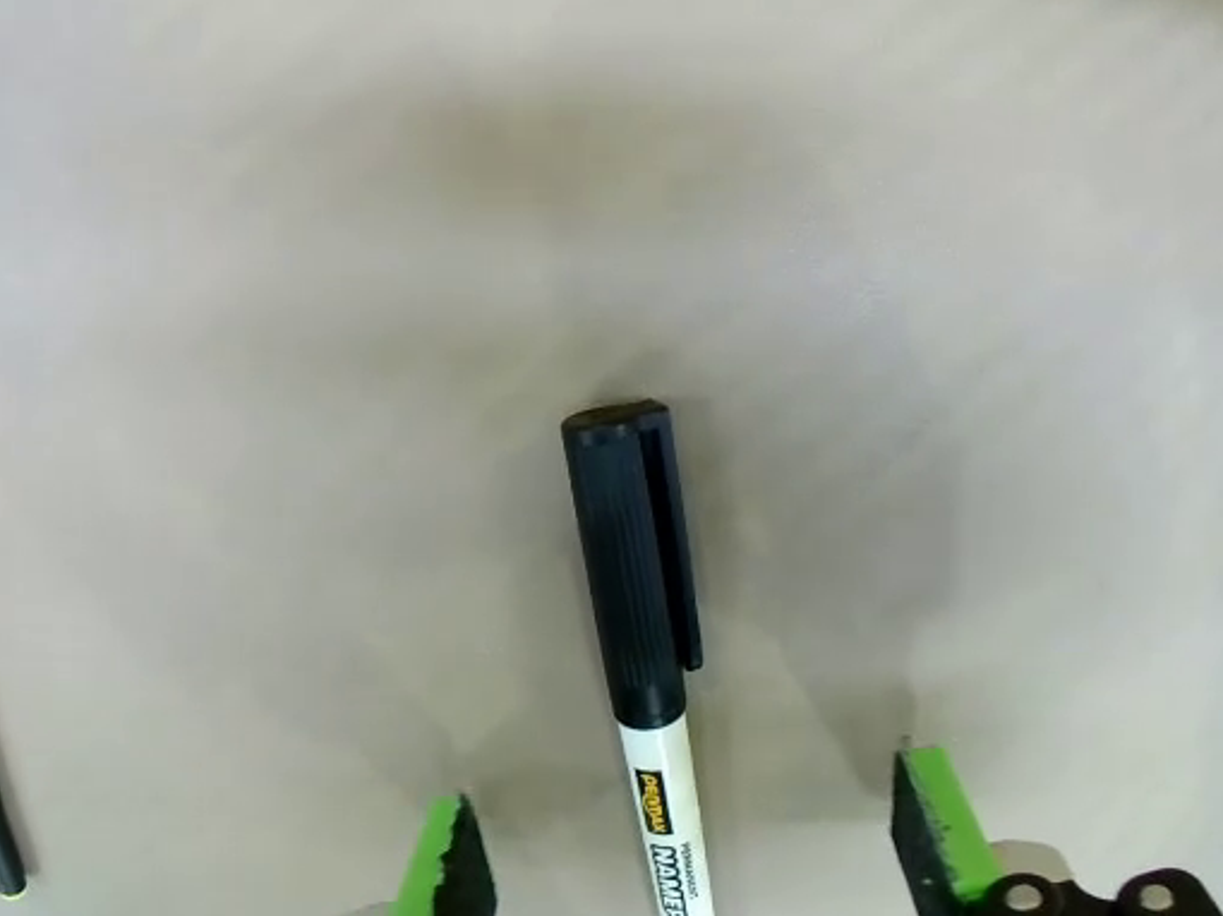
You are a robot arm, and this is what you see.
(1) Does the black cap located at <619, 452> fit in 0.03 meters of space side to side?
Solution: yes
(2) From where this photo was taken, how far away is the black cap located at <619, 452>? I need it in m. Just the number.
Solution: 0.123
